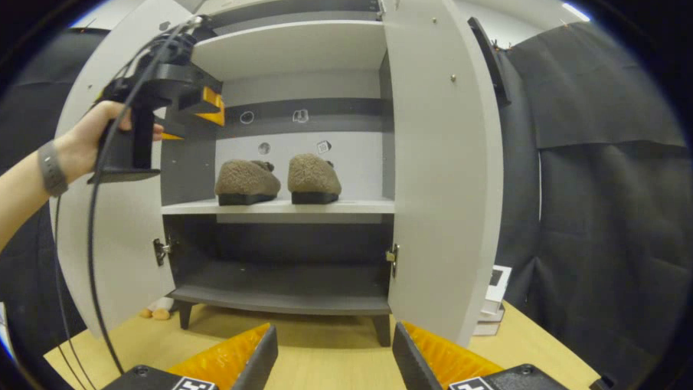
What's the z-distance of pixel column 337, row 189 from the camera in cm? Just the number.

42.7

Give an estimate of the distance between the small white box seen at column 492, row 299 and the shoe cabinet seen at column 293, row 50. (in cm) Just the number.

82.2

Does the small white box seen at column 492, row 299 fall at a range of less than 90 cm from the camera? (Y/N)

Y

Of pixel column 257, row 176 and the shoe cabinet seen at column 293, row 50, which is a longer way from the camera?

shoe cabinet seen at column 293, row 50

